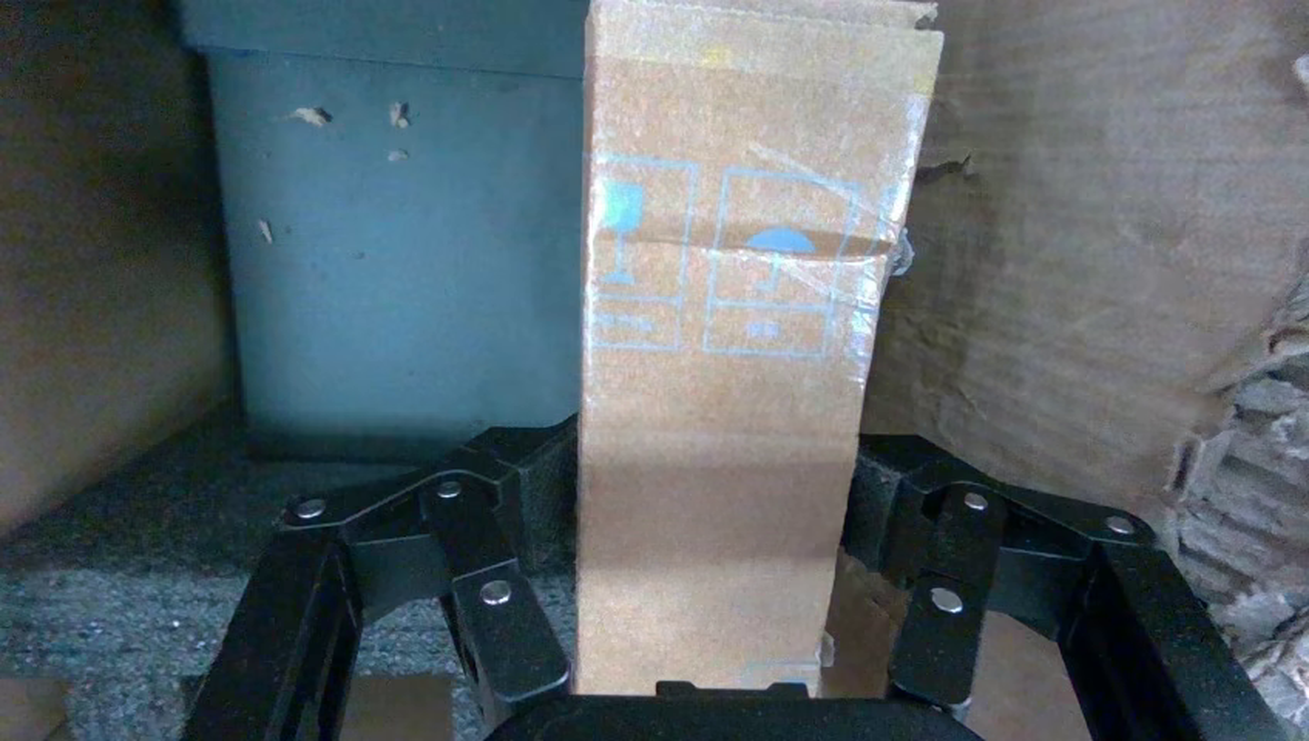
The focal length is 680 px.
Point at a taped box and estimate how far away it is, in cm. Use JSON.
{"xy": [757, 99], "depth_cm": 11.0}
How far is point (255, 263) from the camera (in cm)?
28.1
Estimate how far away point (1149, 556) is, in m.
0.10
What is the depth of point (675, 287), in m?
0.12
